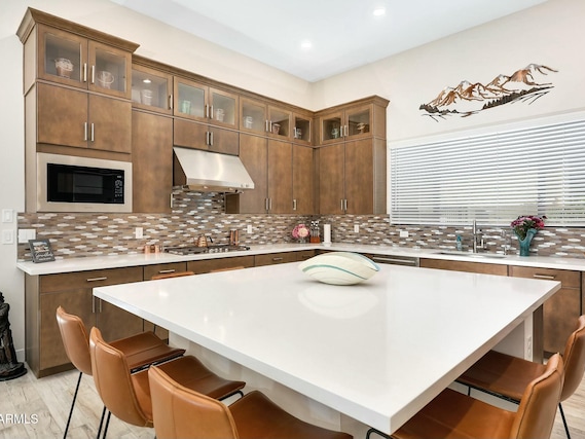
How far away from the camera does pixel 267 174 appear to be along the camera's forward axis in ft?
15.9

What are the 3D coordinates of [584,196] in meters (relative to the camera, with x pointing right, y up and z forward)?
(2.70, 0.21, 3.52)

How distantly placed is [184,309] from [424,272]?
1.67 metres

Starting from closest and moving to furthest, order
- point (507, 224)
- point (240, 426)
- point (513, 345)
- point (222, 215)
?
point (240, 426)
point (513, 345)
point (507, 224)
point (222, 215)

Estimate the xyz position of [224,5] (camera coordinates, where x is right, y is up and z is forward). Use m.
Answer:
(-0.67, 2.12, 3.78)

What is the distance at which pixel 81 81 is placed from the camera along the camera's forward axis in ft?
10.4

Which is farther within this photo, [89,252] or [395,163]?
[395,163]

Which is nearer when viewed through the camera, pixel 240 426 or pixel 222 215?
pixel 240 426

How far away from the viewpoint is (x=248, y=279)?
2.24m

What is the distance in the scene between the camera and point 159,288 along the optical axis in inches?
77.2

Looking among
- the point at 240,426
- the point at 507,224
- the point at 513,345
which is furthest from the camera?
the point at 507,224

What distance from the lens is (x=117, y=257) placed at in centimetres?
353

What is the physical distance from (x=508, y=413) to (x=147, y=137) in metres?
3.58

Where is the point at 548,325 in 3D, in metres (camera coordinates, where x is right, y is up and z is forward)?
(2.17, -0.90, 3.22)

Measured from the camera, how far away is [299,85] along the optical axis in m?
5.69

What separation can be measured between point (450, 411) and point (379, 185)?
3.80 m

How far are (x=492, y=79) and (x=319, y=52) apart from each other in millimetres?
2054

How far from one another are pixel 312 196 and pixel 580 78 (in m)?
3.22

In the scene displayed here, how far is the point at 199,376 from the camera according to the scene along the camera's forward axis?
1603mm

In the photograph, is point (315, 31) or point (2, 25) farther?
point (315, 31)

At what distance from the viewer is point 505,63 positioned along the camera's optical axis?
398 centimetres

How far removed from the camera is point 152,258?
3.47 meters

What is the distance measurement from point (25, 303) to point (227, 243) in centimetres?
213
